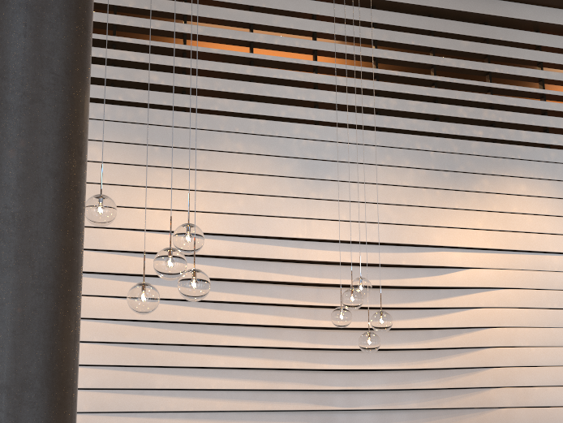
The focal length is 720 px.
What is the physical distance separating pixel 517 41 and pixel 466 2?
678 millimetres

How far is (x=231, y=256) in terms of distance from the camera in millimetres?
5996

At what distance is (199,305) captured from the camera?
591cm

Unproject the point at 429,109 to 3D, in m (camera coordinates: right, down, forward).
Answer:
(1.38, -0.95, 6.77)

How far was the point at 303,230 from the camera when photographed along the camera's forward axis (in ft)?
20.1

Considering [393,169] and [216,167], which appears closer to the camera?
[216,167]

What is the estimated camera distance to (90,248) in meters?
5.66

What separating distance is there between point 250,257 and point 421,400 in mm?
2112

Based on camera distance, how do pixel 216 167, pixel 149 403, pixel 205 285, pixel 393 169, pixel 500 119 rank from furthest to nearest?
pixel 500 119 > pixel 393 169 > pixel 216 167 > pixel 149 403 > pixel 205 285

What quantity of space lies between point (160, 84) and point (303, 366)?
2.72 m

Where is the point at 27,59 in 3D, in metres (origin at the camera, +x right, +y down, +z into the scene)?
(-0.76, -0.45, 2.23)

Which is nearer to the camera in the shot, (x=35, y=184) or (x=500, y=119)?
(x=35, y=184)

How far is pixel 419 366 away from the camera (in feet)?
21.1

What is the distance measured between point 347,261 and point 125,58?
8.29 feet

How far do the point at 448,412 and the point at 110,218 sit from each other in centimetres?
400

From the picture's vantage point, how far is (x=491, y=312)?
21.0ft

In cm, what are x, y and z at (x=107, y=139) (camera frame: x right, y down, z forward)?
(-141, -58, 594)

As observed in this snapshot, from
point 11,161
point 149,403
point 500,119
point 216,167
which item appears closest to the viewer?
point 11,161

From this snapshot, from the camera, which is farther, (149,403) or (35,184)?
(149,403)

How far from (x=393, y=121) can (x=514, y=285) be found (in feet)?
6.16

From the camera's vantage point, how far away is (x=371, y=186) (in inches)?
252

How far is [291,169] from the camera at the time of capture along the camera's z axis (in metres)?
6.26

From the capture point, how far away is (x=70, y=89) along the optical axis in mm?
2295
